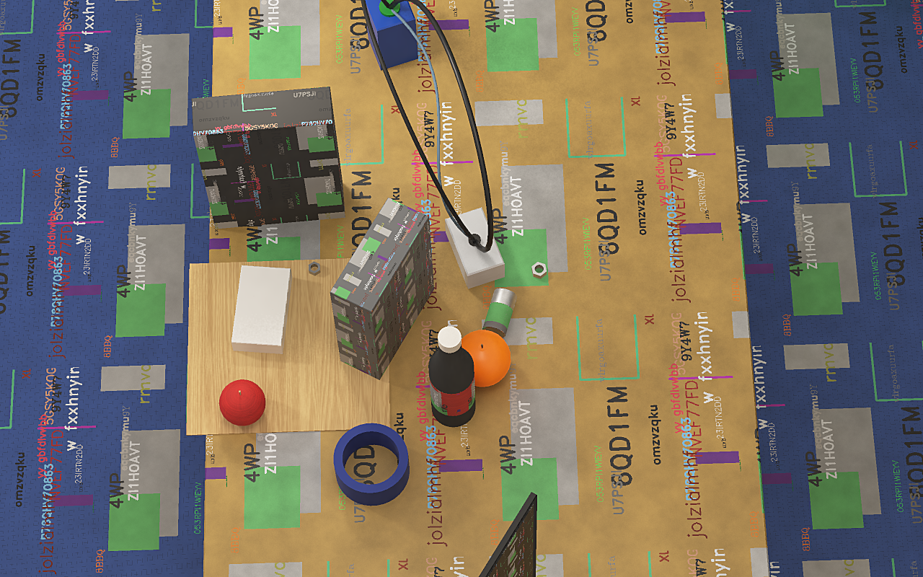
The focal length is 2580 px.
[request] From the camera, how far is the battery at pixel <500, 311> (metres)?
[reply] roughly 3.54 m
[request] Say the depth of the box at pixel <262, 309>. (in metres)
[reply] roughly 3.55 m
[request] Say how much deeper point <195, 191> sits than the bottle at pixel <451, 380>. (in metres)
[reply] roughly 1.28 m
